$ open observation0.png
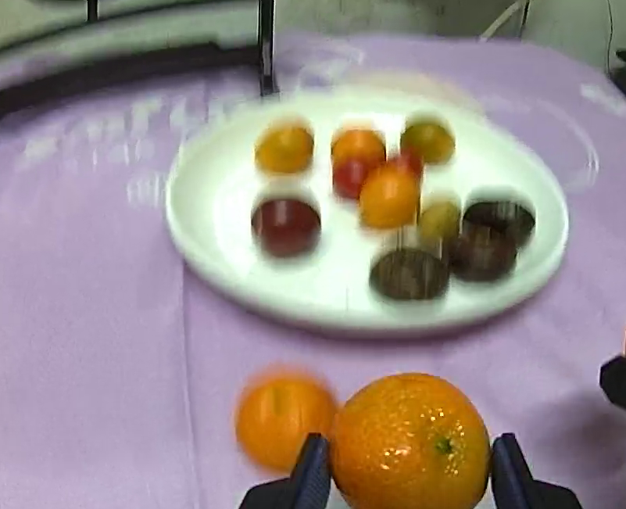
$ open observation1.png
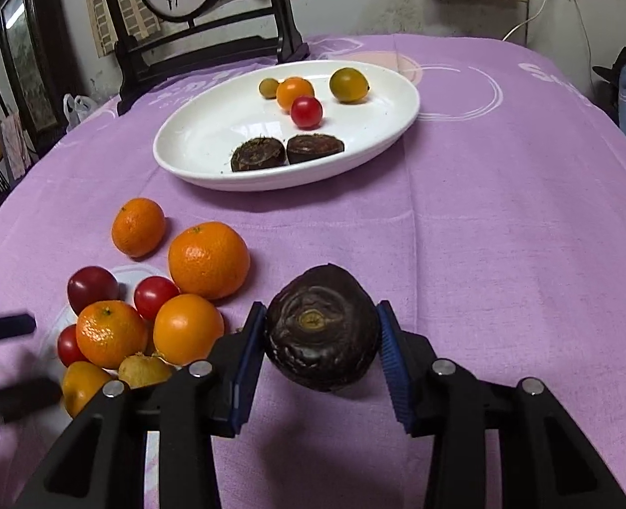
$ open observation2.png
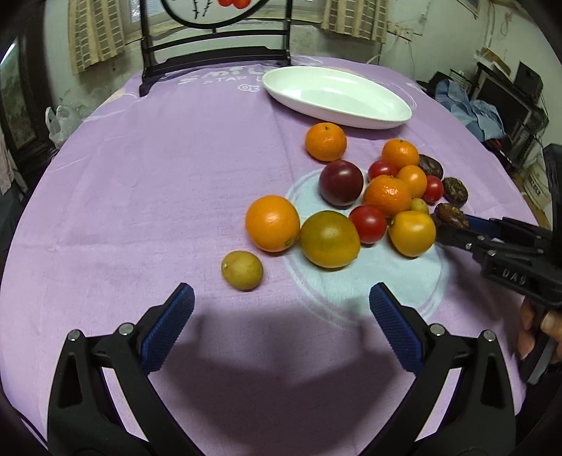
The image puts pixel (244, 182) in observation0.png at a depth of 33.4 centimeters.
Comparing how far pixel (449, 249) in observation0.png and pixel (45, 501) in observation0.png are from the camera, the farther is pixel (449, 249) in observation0.png.
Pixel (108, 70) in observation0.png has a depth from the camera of 43.2 centimeters.
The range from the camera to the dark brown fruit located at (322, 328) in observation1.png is 10.5 centimeters.
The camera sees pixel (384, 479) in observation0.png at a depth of 9.9 centimeters.
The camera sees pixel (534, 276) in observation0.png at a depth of 22.7 centimeters.
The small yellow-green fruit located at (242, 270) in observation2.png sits 12.3 centimeters from the camera.
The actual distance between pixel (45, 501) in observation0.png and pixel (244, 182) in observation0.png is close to 23.6 centimeters.
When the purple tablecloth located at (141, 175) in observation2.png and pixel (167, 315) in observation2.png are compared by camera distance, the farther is the purple tablecloth located at (141, 175) in observation2.png.
